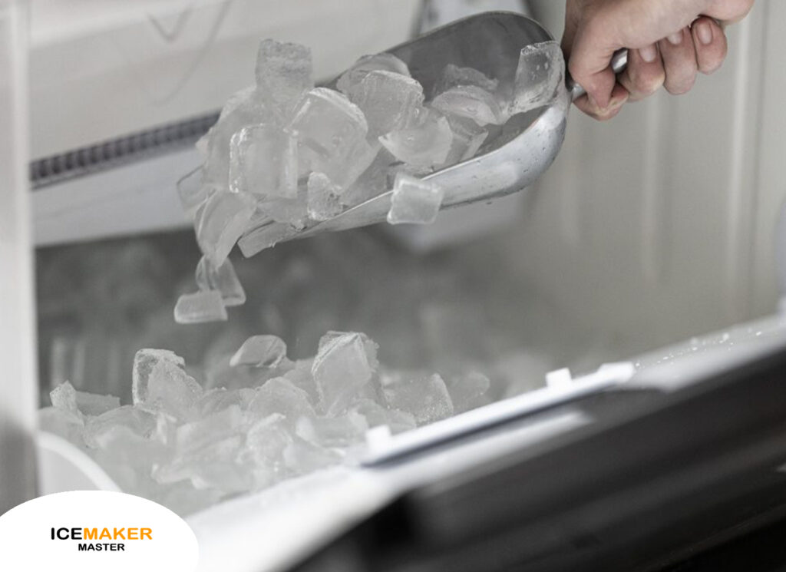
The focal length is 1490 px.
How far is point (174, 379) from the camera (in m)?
0.80
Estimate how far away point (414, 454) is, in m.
0.71
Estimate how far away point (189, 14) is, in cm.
97.1
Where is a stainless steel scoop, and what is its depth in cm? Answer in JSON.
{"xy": [497, 153], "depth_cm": 84.3}
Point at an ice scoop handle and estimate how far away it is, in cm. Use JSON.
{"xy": [615, 66], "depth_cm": 87.3}
